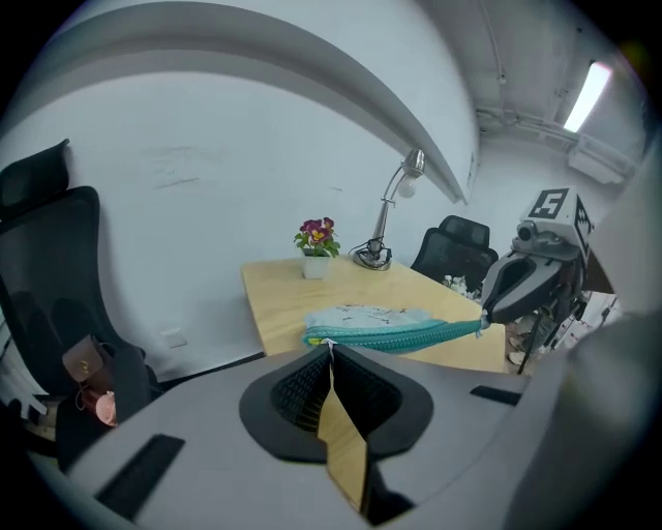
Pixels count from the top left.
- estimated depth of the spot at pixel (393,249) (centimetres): 124
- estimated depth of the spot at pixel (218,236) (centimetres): 48
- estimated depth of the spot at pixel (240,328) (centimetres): 69
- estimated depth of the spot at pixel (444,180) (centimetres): 141
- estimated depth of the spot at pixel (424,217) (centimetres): 139
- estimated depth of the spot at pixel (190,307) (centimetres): 50
